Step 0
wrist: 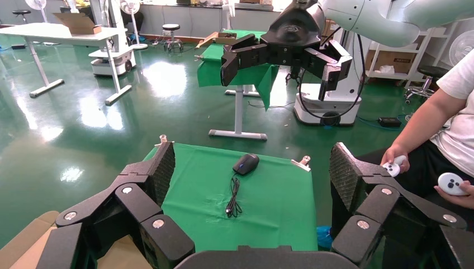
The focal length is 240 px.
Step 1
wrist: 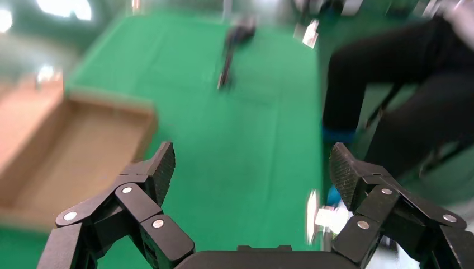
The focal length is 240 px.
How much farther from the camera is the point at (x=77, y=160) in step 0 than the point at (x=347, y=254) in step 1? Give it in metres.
1.95 meters
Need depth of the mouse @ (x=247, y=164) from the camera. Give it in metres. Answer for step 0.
0.84 meters
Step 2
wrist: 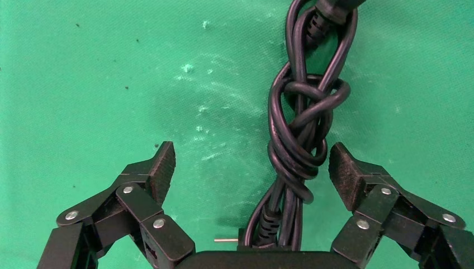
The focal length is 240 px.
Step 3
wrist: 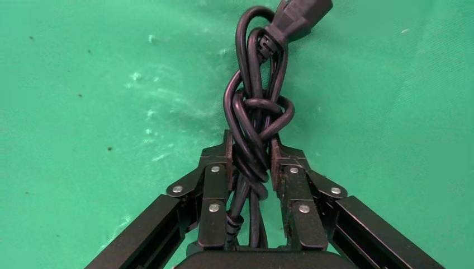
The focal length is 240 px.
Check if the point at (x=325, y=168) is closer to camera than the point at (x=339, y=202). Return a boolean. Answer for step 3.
False
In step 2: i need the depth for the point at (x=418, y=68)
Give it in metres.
0.15 meters
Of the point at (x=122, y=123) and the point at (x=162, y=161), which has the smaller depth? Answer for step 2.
The point at (x=162, y=161)
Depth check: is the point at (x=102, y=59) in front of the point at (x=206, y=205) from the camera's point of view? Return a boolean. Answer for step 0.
False
